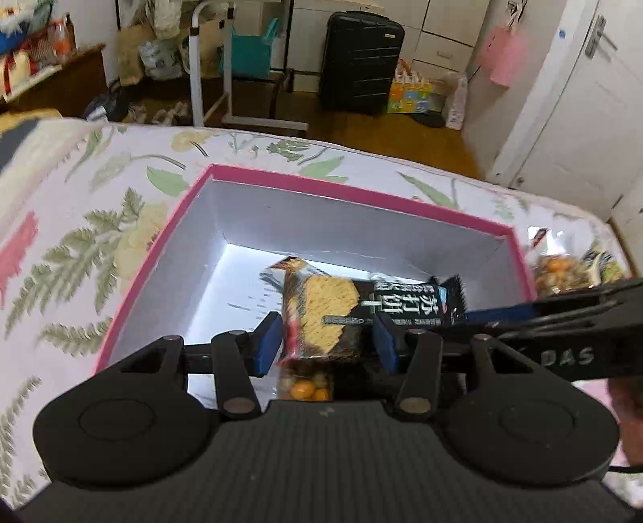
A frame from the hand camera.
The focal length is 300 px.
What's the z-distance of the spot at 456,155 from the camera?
1383 mm
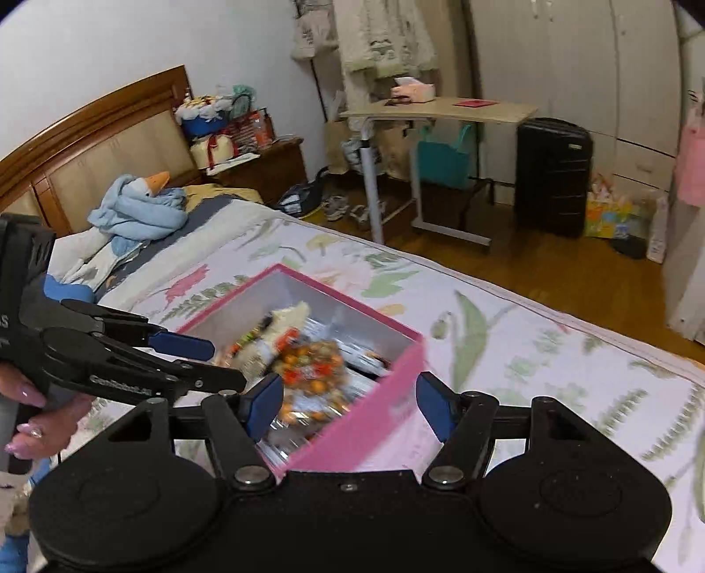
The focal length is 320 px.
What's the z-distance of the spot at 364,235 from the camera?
1570 mm
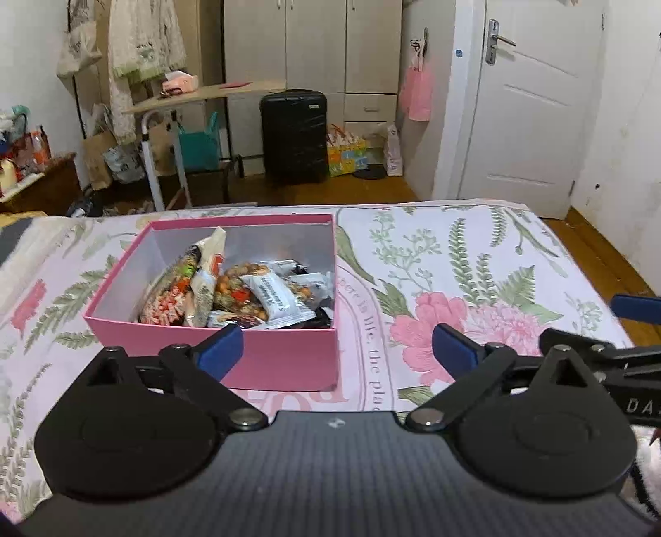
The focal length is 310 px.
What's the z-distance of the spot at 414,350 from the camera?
355 mm
